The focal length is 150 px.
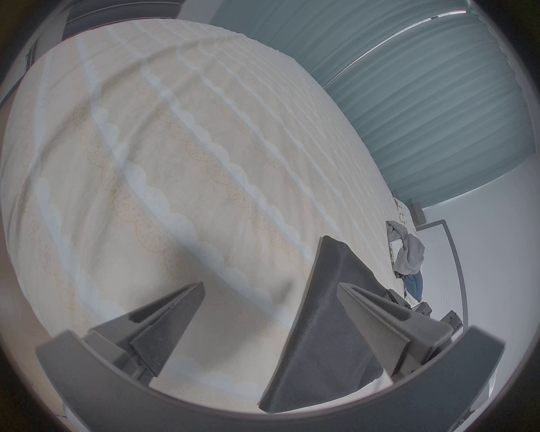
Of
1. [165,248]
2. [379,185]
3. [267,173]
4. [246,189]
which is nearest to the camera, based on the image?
[165,248]

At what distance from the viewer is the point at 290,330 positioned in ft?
0.393

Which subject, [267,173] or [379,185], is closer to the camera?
[267,173]

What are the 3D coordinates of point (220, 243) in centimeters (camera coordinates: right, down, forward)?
(-3.8, 2.2, 11.0)

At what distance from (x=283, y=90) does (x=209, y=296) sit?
0.431 meters

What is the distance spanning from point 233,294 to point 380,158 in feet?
5.521

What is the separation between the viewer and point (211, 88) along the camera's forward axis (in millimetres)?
155

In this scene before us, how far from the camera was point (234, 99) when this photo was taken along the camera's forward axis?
0.576 ft

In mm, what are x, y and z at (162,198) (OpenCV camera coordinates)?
(-78, -13, 93)

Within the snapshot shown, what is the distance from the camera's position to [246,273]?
4.54 inches

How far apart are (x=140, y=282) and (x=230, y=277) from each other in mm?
64

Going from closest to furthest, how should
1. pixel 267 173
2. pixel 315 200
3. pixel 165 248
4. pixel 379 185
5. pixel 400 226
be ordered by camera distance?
pixel 165 248
pixel 267 173
pixel 315 200
pixel 400 226
pixel 379 185

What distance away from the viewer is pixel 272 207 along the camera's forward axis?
0.156 meters

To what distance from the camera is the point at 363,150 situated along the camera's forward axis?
2.522 feet

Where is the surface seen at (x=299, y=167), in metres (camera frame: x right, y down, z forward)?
(0.045, -0.073, 0.212)

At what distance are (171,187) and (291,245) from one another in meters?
0.126

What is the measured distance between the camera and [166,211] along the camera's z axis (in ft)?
0.302

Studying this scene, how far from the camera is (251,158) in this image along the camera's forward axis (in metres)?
0.160

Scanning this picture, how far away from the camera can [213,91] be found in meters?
0.155

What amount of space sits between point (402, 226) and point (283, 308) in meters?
0.673

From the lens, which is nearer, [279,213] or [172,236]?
[172,236]

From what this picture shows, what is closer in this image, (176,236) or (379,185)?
(176,236)

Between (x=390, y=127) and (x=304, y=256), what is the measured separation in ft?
5.092
